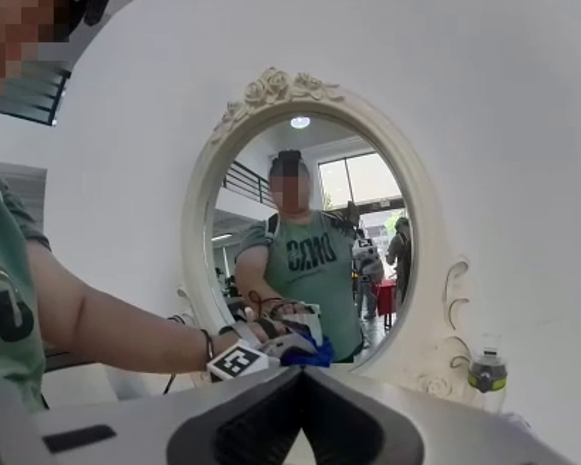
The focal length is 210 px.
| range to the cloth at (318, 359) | 13.4 in |
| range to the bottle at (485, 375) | 7.2 in |
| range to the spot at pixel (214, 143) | 17.8 in |
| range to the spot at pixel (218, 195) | 19.2 in |
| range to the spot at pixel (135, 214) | 20.9 in |
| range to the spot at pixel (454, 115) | 11.7 in |
